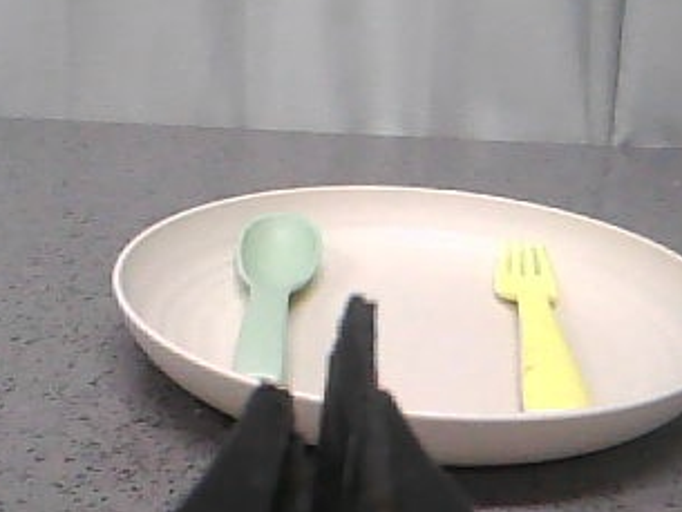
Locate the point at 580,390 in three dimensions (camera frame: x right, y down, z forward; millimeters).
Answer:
(77, 43, 358)

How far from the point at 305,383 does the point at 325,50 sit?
40.6cm

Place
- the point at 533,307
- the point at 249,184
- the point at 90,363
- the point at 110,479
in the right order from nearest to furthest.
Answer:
1. the point at 110,479
2. the point at 90,363
3. the point at 533,307
4. the point at 249,184

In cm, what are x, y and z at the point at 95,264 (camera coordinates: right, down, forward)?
(-11.0, 0.4, 48.8)

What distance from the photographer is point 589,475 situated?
33.9cm

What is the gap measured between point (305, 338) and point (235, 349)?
3.9 cm

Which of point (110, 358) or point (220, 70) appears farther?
point (220, 70)

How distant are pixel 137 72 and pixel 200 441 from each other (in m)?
0.44

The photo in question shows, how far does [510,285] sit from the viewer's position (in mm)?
456

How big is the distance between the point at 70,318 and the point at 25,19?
0.36 m

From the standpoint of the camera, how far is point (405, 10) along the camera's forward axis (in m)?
0.73

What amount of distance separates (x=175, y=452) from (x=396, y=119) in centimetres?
46.1

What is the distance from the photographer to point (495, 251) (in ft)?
1.61

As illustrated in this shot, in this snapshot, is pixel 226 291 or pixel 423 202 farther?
pixel 423 202

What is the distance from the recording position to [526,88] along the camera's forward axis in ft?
2.49

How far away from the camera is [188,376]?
1.096 feet

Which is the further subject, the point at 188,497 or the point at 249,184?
the point at 249,184

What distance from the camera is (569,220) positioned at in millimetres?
485

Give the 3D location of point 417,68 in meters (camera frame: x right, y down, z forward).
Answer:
(0.052, -0.129, 0.750)

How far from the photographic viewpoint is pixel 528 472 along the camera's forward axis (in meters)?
0.34

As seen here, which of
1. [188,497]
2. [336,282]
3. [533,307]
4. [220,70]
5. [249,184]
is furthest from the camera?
[220,70]

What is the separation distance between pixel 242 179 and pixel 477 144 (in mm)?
196

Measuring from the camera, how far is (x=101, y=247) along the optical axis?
51.1cm
